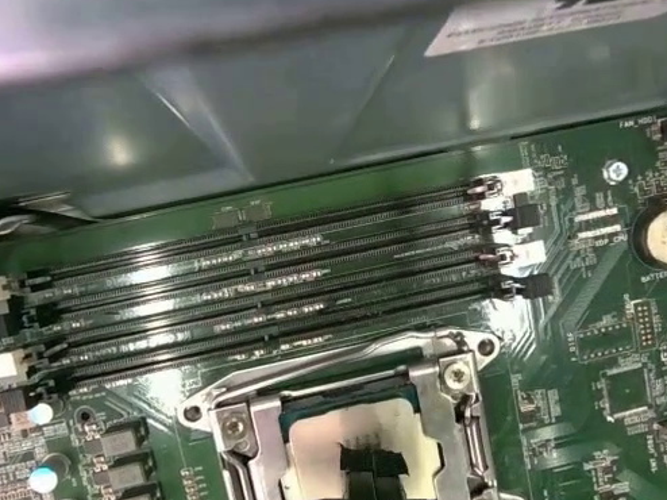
farther target (the cpu at pixel (x=328, y=450), point (x=497, y=8)): The cpu at pixel (x=328, y=450).
depth at point (x=162, y=497): 166mm.
point (x=548, y=446) camera distance: 176mm.
point (x=326, y=364) observed depth: 166mm.
